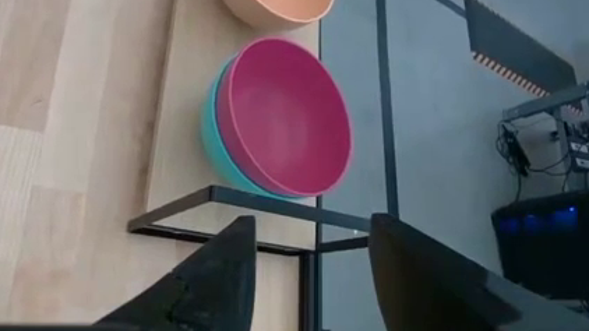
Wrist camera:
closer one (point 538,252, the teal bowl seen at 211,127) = teal bowl seen at 211,127
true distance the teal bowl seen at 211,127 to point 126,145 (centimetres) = 11.5
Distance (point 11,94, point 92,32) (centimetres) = 10.6
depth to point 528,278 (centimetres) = 220.1
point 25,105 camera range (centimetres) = 39.6
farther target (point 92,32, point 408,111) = point 408,111
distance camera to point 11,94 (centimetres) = 39.0
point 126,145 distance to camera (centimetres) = 44.7
